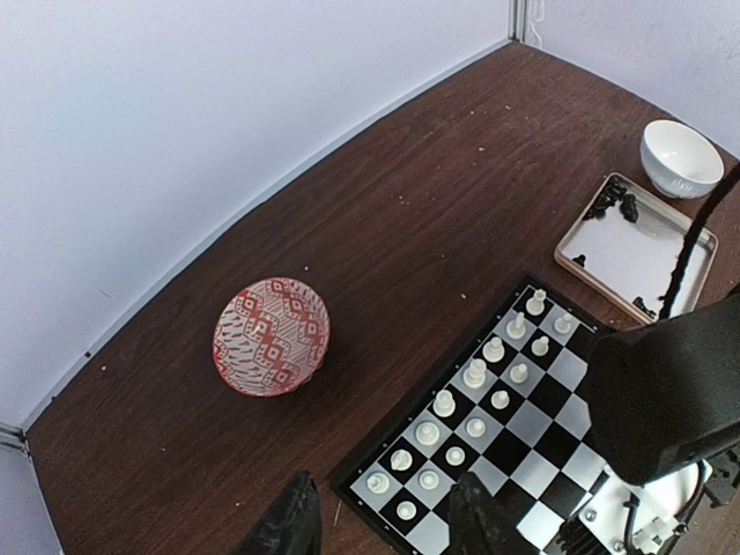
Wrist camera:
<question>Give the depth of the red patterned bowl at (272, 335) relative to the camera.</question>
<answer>About 0.393 m</answer>
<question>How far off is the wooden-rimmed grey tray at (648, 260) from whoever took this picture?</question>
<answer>About 0.376 m</answer>
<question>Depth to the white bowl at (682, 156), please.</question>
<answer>About 0.402 m</answer>
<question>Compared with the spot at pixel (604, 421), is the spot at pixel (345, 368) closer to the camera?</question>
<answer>No</answer>
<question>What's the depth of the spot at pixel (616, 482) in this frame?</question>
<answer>About 0.164 m</answer>
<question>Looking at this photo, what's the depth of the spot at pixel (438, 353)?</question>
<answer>About 0.369 m</answer>
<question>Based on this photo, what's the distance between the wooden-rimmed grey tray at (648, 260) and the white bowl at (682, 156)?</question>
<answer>About 0.184 m</answer>
